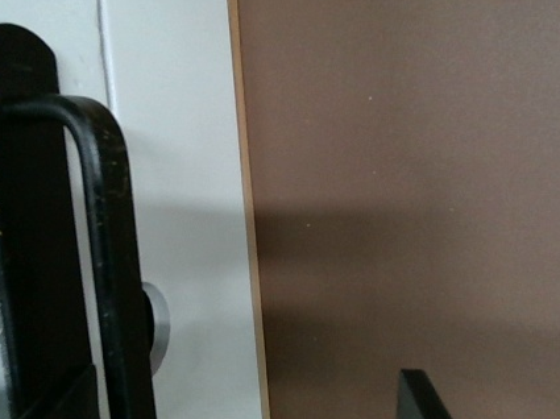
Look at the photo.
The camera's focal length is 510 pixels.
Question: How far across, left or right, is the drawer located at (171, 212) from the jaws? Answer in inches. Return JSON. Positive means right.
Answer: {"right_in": -1.4}

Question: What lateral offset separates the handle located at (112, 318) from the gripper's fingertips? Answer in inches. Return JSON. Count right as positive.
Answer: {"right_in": -1.4}

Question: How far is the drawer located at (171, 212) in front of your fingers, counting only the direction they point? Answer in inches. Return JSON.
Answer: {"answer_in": 2.4}

